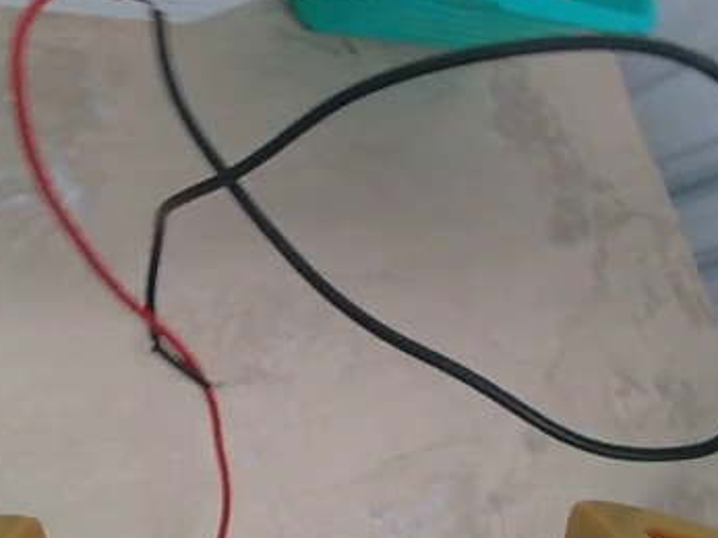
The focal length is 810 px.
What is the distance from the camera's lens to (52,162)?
12.31 inches

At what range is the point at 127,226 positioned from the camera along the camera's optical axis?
0.329 m

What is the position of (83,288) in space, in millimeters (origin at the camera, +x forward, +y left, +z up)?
(307, 107, -8)

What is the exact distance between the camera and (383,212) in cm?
44.8

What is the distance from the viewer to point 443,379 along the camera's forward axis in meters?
0.442

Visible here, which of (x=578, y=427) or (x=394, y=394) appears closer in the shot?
(x=394, y=394)

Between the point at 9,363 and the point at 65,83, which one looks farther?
the point at 65,83

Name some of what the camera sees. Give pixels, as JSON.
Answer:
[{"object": "black cable", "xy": [460, 373]}]

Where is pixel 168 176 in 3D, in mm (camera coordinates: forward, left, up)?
(352, 85, 41)

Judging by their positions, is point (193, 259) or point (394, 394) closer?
point (193, 259)

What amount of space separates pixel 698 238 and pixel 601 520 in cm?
76.6

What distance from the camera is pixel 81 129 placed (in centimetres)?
32.6

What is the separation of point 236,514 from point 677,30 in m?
0.651

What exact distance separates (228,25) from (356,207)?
4.56 inches

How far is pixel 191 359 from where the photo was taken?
0.332m

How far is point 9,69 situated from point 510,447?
1.072 ft

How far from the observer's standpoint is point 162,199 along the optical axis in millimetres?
345

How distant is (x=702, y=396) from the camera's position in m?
0.655
